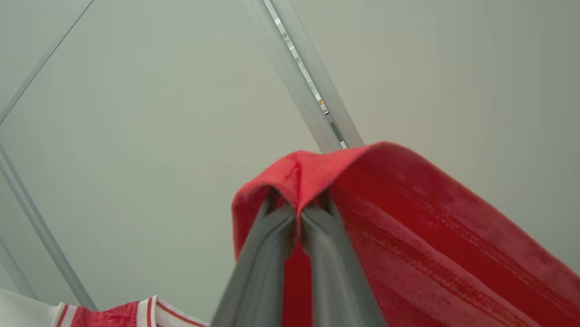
Distance of point (44, 231) relative to point (357, 65) (centimetres)? Roughly is fine. Don't use digits. Answer: Ninety-six centimetres
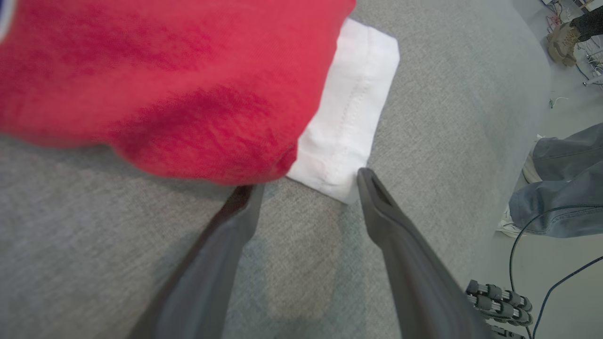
Distance of point (132, 237) relative to point (426, 224) (centimetres)? Roughly is fine. Don't use digits. Answer: Fourteen centimetres
